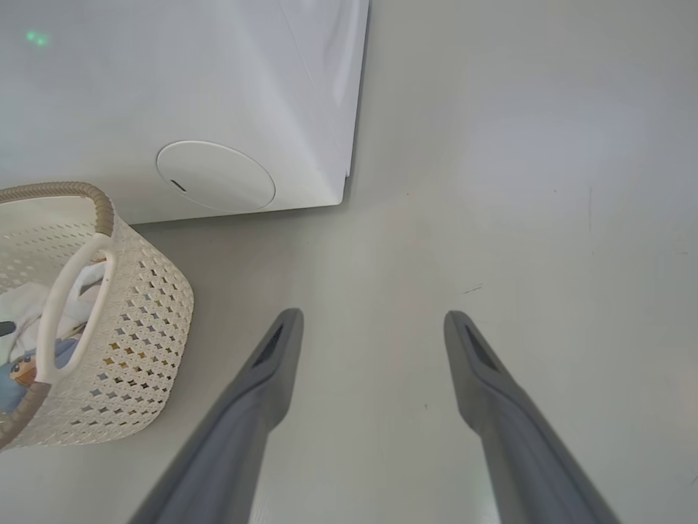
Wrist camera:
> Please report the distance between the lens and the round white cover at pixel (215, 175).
33.5 cm
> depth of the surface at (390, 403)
28.9 cm
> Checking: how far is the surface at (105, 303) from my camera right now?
26.7 cm
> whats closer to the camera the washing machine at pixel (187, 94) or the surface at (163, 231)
the washing machine at pixel (187, 94)
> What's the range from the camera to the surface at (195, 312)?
38.4 cm
